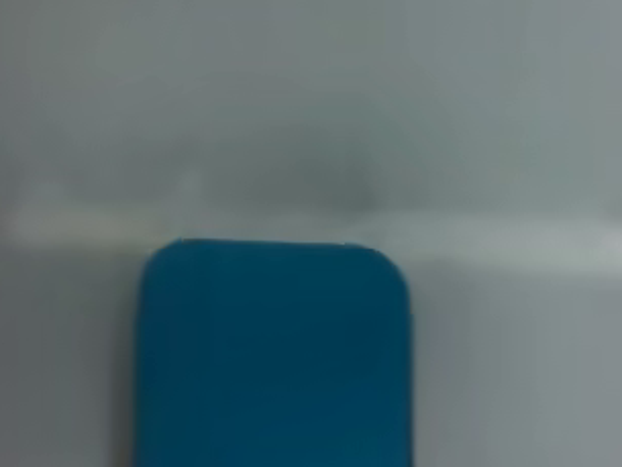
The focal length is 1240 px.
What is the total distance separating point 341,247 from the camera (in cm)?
25.3

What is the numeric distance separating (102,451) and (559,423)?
0.087 metres

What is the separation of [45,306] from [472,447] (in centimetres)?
8.7

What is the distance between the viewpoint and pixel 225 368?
0.811ft

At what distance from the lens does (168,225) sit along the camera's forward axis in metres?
0.251

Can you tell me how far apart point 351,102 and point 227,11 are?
33mm

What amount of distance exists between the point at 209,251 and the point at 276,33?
4.8 centimetres

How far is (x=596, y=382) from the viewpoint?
24.0cm

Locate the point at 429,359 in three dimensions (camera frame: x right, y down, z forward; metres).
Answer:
(0.023, 0.025, 0.243)

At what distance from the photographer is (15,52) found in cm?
26.0

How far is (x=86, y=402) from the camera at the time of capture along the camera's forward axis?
243mm

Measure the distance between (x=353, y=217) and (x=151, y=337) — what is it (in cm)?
4.6

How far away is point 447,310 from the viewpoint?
245 millimetres

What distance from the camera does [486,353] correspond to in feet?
0.795

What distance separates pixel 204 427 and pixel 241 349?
0.016 metres

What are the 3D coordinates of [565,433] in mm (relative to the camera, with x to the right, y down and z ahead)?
(48, 38, 239)

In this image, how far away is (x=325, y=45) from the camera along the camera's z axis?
0.258 meters

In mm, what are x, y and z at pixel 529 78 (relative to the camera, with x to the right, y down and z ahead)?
(45, -32, 254)
